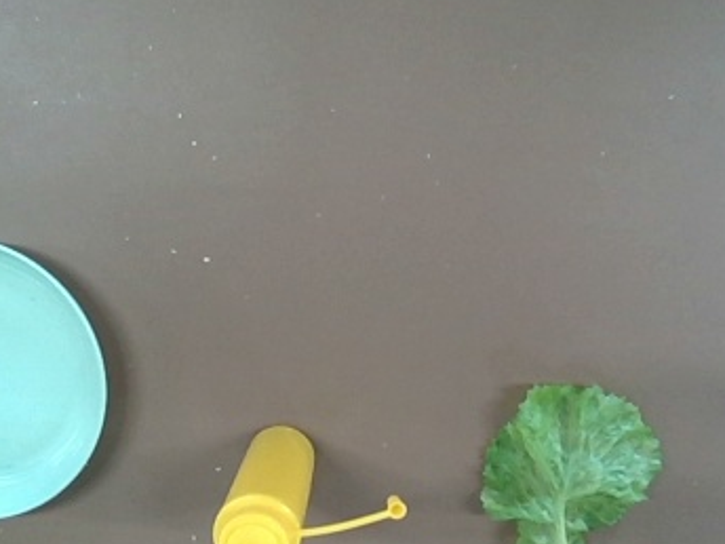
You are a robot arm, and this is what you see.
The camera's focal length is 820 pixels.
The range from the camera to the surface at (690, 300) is 546 mm.
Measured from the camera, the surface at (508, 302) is 551 mm away.
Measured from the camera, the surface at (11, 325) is 562 mm away.
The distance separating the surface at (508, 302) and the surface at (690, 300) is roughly 122 mm.
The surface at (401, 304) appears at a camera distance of 555 mm.
